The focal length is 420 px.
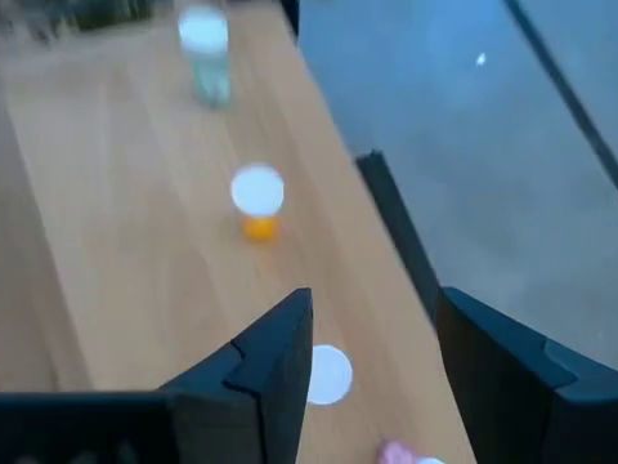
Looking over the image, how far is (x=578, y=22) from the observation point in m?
1.67

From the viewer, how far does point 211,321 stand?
25.4 centimetres

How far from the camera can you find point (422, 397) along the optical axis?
25.5cm

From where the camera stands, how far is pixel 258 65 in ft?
0.99

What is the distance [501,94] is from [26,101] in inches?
62.92

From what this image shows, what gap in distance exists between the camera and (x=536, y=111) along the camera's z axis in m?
1.52

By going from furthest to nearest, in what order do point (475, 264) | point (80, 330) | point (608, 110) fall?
point (608, 110) → point (475, 264) → point (80, 330)

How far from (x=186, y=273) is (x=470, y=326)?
0.21m

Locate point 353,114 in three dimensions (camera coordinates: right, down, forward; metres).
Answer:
(0.154, -0.402, 1.419)

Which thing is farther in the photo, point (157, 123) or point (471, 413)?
point (157, 123)

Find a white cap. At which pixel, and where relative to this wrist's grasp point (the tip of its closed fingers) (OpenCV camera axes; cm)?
(330, 374), offset (-0.9, 4.7, 8.4)

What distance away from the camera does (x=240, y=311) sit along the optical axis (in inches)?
10.13

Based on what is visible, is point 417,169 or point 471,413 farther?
point 417,169

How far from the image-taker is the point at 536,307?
130.1 cm

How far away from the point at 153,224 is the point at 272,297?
86 mm

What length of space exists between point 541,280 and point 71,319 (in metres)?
1.42

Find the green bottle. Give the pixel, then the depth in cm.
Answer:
[205, 52], 23.9 cm

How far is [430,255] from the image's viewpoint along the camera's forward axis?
4.278 ft

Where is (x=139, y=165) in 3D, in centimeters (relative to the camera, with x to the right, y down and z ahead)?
(-10.7, -4.2, 27.5)
